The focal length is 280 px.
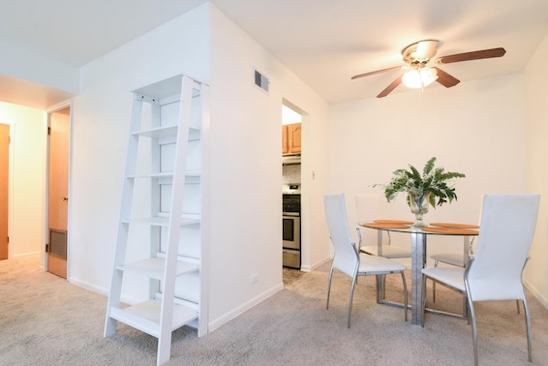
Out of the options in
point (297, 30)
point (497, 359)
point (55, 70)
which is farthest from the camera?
point (55, 70)

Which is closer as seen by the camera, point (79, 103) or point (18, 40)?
point (18, 40)

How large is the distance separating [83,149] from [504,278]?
12.9ft

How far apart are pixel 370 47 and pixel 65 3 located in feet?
8.80

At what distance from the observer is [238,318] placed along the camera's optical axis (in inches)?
90.8

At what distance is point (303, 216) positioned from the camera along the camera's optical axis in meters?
3.92

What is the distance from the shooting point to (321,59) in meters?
3.16

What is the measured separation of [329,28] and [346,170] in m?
2.37

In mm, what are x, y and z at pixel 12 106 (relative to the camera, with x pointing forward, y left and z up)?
(4434, 4162, 1219)

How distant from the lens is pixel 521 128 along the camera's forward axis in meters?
3.52

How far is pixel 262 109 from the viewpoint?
9.34 feet

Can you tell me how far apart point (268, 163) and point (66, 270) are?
277cm

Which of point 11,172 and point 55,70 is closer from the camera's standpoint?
point 55,70

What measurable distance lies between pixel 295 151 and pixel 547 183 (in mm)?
2817

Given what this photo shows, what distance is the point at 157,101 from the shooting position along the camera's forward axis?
2.43 m

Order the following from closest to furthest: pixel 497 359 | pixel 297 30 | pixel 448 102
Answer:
1. pixel 497 359
2. pixel 297 30
3. pixel 448 102

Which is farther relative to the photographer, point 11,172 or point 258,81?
point 11,172

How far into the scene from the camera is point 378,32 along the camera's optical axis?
263cm

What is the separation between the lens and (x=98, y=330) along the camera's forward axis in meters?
2.06

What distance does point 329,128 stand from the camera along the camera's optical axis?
4.65 metres

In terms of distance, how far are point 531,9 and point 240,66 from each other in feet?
7.74

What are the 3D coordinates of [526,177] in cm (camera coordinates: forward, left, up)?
(341, -298, 6)

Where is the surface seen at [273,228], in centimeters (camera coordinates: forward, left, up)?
(299, 1, -48)
